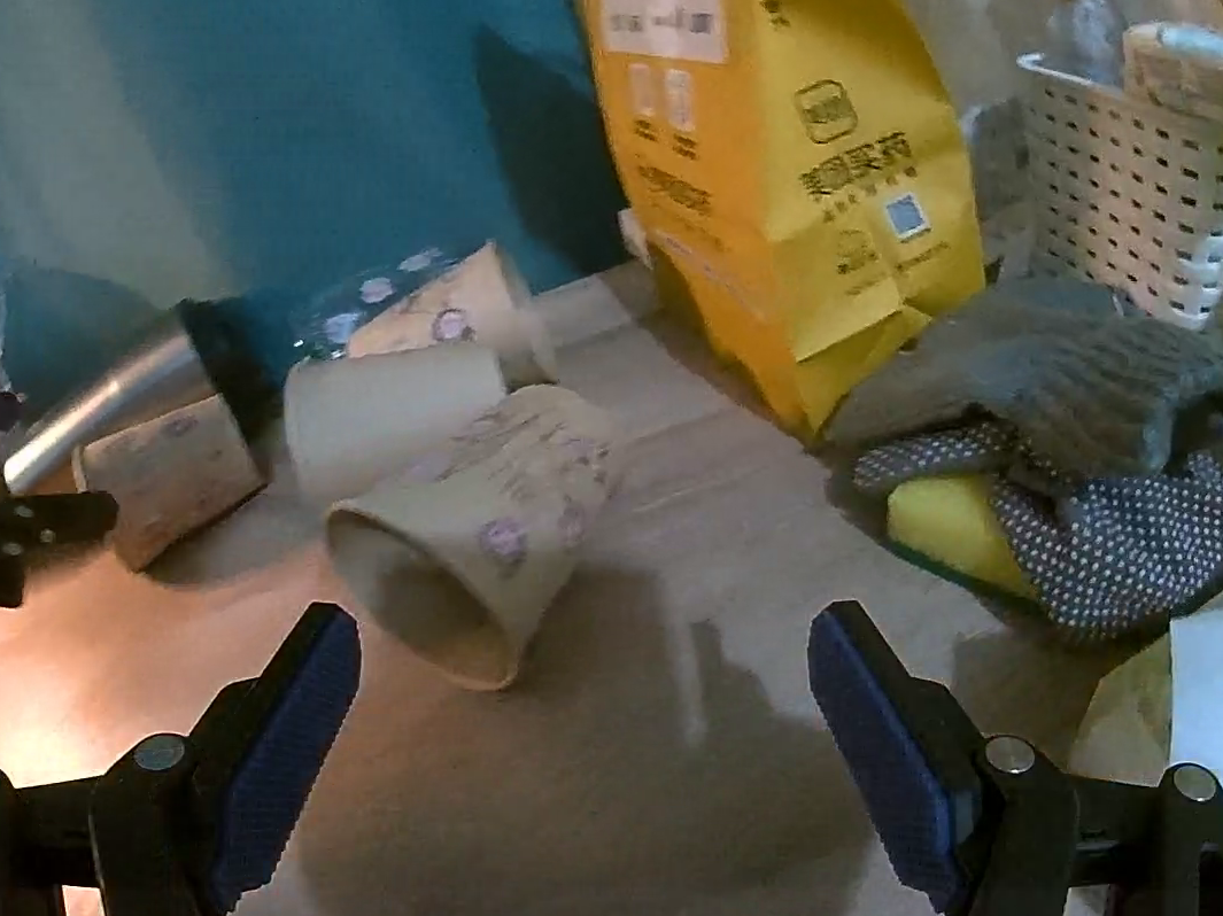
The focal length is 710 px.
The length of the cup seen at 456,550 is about 9.5 cm.
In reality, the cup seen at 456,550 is 5.6 cm wide.
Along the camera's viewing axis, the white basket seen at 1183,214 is 15.1 cm out.
